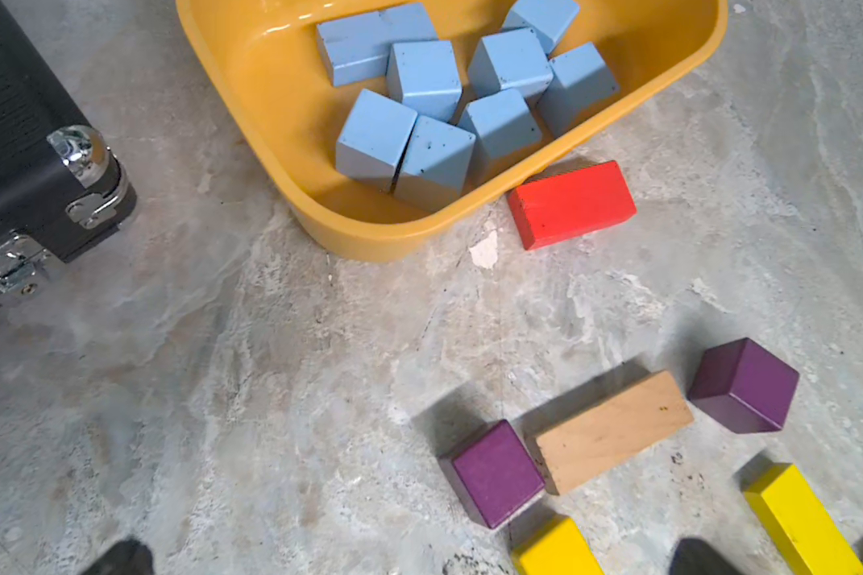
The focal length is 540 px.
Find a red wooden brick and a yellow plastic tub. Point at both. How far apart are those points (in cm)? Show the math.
Red wooden brick: at (570, 202), depth: about 27.9 cm
Yellow plastic tub: at (230, 7), depth: about 26.8 cm
Offset across the image: about 19.3 cm
Depth offset = 27.9 - 26.8 = 1.1 cm
Distance = sqrt(offset across the image^2 + depth offset^2) = sqrt(19.3^2 + 1.1^2) = 19.3 cm
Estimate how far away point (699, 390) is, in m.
0.265
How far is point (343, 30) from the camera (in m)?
0.290
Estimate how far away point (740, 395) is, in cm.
24.3
